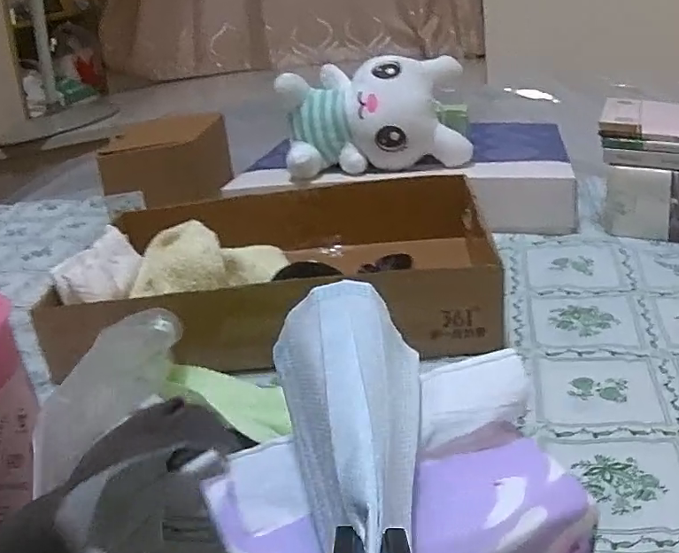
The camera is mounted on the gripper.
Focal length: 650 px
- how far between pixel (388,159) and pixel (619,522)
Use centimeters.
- Approx. 43.6 cm.
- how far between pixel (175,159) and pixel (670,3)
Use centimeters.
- Approx. 114.8 cm.
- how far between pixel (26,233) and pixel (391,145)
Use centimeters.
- Approx. 51.1 cm.
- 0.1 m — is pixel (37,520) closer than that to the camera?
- No.
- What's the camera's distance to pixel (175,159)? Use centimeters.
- Approx. 74.0 cm.
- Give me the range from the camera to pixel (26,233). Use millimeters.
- Approx. 827 mm.
